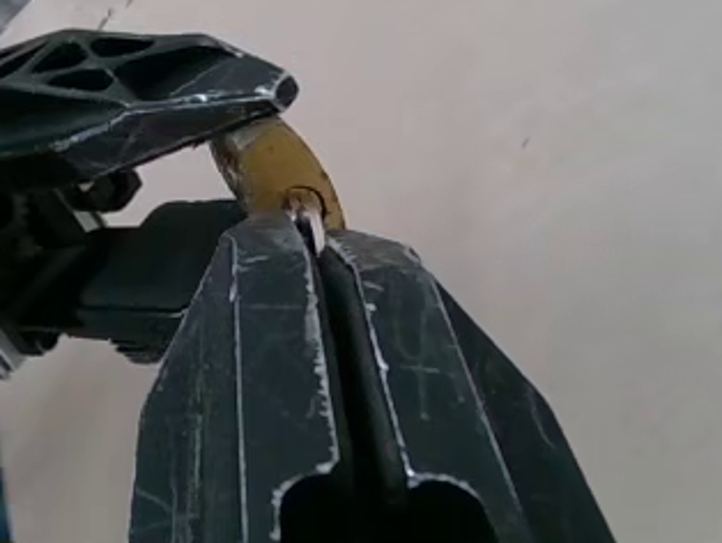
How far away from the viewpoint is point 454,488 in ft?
0.207

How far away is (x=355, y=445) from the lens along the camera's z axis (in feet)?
0.224

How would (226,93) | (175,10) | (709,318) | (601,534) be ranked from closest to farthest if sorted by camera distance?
(601,534), (226,93), (709,318), (175,10)

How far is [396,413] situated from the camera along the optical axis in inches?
2.63

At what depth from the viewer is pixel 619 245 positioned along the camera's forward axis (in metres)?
0.213

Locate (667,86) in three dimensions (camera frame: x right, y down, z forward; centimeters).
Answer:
(7.2, -4.4, 22.4)

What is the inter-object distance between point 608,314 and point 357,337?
144 mm

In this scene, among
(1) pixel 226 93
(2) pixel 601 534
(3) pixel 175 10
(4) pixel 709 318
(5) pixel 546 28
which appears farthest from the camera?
(3) pixel 175 10

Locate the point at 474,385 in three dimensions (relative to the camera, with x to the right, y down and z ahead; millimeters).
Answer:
(8, 8, 71)

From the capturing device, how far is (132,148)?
12.4 centimetres

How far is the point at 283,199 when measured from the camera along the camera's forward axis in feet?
0.408

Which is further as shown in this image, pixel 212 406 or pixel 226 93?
pixel 226 93

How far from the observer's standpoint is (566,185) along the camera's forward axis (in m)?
0.230

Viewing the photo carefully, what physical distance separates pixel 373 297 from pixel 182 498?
0.024 m

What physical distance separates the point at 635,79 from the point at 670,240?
0.156 feet

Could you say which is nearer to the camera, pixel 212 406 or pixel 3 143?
pixel 212 406

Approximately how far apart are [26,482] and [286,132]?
0.240 metres

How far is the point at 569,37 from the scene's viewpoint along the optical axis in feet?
0.821

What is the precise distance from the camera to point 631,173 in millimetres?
220

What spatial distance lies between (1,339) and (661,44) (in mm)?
170

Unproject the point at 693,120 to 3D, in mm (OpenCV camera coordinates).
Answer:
(75, -35, 216)

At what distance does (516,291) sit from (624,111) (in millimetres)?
52

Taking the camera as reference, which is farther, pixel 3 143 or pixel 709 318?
pixel 709 318
